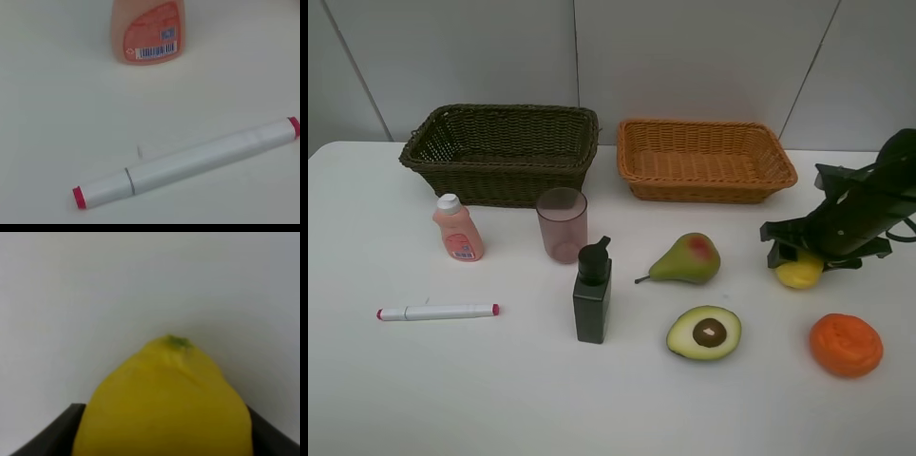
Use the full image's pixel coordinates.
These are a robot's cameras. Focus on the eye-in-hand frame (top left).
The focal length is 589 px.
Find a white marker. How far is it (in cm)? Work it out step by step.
Position in the image: (189, 163)
Edge pixels: (75, 200), (299, 125)
Span in pixels = √((299 − 75)² + (200 − 125)²) = 236 px
Real span ≈ 15.6 cm
Depth = focal length × real span ÷ span in pixels = 589 × 15.6 ÷ 236 = 38.9 cm
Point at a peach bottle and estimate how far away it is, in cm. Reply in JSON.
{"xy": [145, 2], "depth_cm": 39.5}
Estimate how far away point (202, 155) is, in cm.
38.6
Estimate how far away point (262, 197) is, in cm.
37.7
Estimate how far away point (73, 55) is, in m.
0.458
